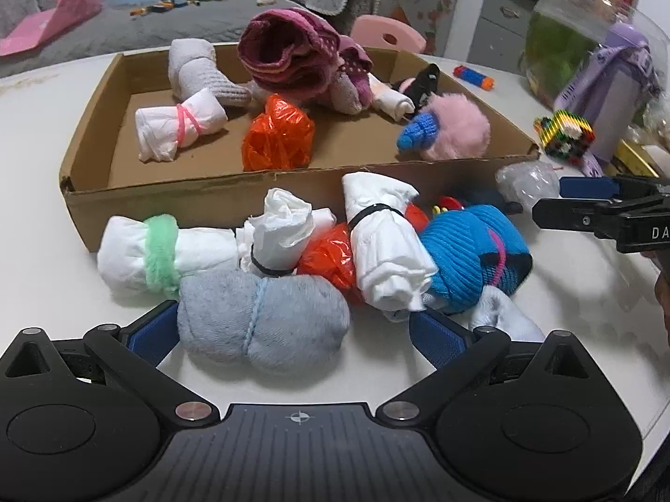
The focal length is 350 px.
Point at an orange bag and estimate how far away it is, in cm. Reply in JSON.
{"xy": [277, 133], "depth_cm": 20.1}
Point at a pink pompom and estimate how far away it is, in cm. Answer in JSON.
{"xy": [457, 125], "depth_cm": 24.7}
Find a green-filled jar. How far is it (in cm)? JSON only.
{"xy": [568, 34], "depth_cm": 37.4}
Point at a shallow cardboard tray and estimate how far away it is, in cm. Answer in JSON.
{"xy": [188, 193], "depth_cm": 15.9}
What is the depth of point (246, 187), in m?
0.17
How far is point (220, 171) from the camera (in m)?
0.23
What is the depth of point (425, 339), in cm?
11.5
